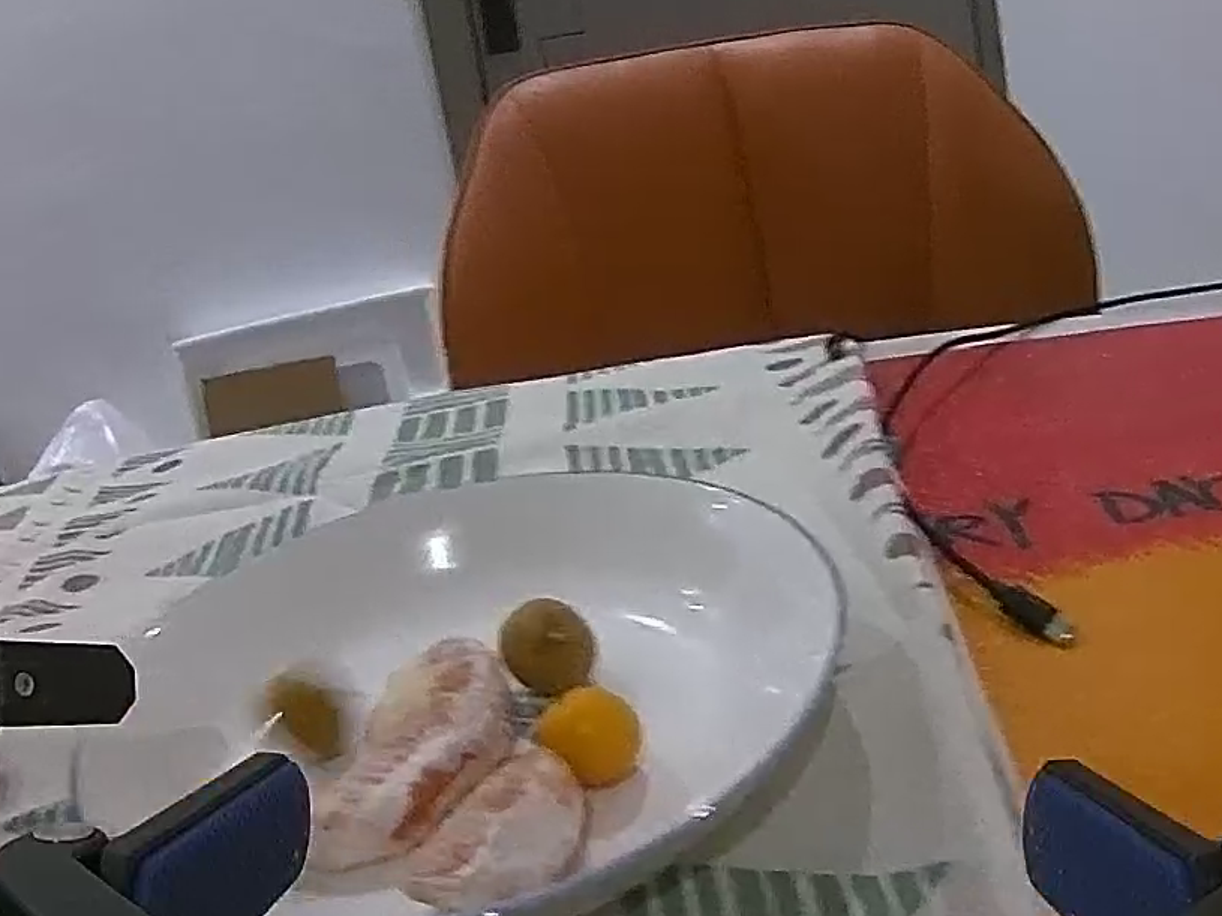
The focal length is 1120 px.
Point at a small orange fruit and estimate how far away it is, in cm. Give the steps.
Pixel: (593, 733)
Opposite edges: (558, 696), (634, 777)
Size in the image = sqrt((634 - 558)**2 + (777 - 696)**2) = 111 px
Real size ~ 2.7 cm
Depth = focal length * real size / size in the image = 1120 * 2.7 / 111 = 27.2 cm
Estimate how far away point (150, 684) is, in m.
0.30
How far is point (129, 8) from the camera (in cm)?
158.3
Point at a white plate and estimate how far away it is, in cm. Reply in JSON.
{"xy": [780, 558], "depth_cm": 31.1}
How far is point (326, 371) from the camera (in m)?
1.81
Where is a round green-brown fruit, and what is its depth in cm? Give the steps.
Pixel: (548, 640)
Opposite edges: (506, 664), (590, 628)
Size in the image = sqrt((590 - 506)**2 + (664 - 628)**2) = 91 px
Real size ~ 2.6 cm
Depth = focal length * real size / size in the image = 1120 * 2.6 / 91 = 32.0 cm
